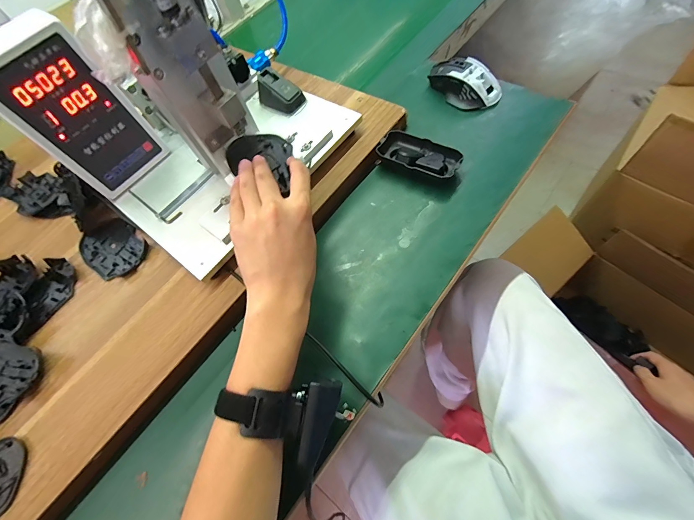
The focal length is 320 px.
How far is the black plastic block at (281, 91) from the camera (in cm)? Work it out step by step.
Opposite edges: (257, 76), (301, 106)
Physical size ~ 7.8 cm
Apparent size = sqrt((301 - 257)**2 + (106 - 76)**2) = 53 px
Depth = focal length * physical size / apparent size = 320 * 7.8 / 53 = 47.1 cm
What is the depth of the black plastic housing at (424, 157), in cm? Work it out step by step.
Opposite edges: (380, 141), (459, 167)
Physical size ~ 11.2 cm
Apparent size = sqrt((459 - 380)**2 + (167 - 141)**2) = 83 px
Depth = focal length * physical size / apparent size = 320 * 11.2 / 83 = 43.2 cm
